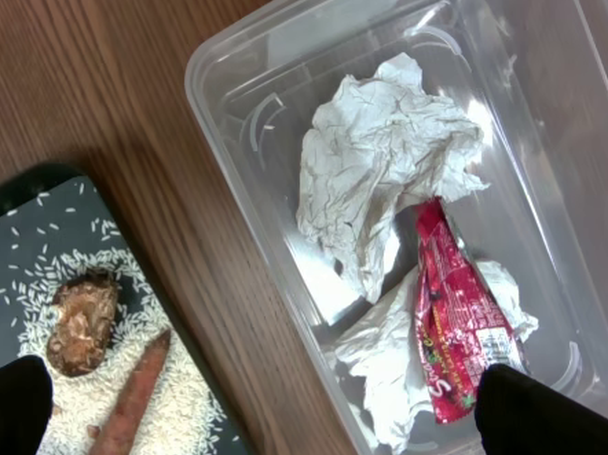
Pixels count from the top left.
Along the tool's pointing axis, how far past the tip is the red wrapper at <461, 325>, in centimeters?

14.6 cm.

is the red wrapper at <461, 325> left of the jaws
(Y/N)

N.

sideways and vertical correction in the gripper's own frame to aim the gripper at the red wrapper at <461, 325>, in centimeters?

Right by 12.0 cm; down by 10.2 cm.

